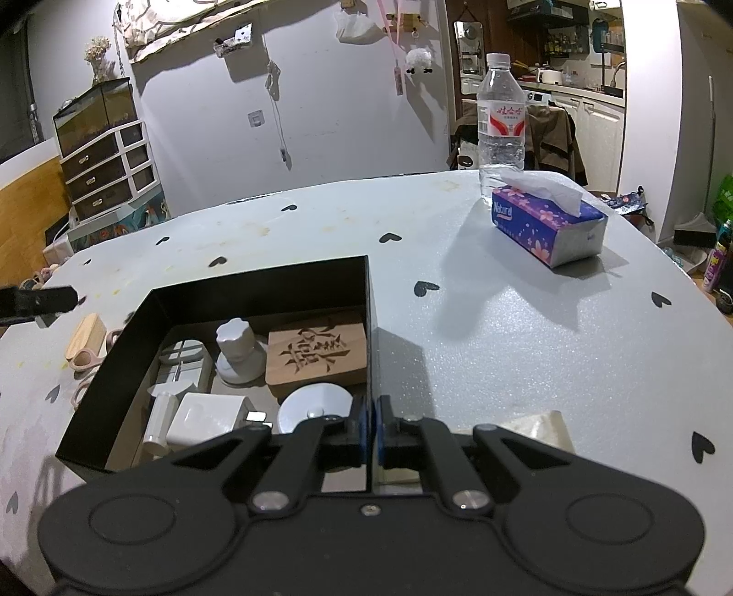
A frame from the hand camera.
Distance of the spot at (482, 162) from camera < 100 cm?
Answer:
yep
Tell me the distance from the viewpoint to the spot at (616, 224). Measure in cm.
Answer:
39.6
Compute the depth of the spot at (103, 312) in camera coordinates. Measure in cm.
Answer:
38.3
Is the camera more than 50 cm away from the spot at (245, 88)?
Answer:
yep
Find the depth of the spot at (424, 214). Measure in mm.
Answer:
456
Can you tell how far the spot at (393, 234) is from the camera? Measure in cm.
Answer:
42.4
